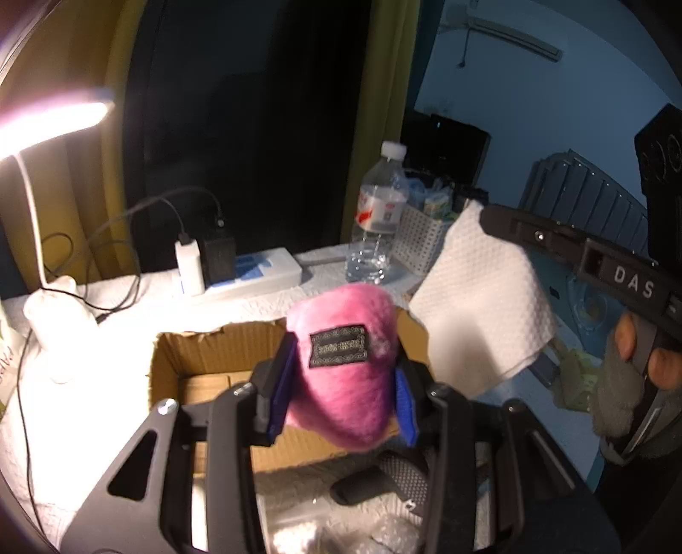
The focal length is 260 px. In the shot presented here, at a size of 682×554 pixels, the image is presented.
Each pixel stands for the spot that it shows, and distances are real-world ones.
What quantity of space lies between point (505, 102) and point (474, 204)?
6.827ft

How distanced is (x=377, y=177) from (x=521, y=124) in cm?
193.8

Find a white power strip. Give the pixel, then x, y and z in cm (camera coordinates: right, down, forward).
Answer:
(256,272), at (-11.6, -0.4, 35.8)

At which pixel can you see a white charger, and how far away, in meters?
(190, 266), 0.274 meters

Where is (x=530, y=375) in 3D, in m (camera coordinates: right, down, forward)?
(0.299, 0.155, 0.303)

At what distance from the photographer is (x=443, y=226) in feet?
1.376

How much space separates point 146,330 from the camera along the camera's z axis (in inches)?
10.15

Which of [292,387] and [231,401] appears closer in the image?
[231,401]

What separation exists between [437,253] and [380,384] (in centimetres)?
40.9

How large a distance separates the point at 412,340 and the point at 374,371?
199mm

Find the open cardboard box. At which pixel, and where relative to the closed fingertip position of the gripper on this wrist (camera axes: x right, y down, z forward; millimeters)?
(205, 375), offset (-137, 68, 101)

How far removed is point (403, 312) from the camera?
284 mm

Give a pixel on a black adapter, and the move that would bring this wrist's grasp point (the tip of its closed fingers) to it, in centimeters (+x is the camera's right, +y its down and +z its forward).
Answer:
(218, 260), offset (-14.9, -5.4, 17.2)

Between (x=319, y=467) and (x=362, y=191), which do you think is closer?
(x=319, y=467)

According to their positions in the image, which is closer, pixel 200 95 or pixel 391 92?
pixel 200 95

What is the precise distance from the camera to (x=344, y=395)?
8.6cm

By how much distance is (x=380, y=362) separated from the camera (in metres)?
0.093

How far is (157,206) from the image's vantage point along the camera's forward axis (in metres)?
0.550

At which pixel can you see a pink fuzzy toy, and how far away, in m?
[345,366], 0.090 m

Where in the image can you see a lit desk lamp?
(51, 123)

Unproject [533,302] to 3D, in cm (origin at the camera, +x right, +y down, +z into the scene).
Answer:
(10.8, 1.5, 11.5)

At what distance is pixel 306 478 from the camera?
17.6 cm

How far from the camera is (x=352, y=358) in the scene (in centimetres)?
9.1
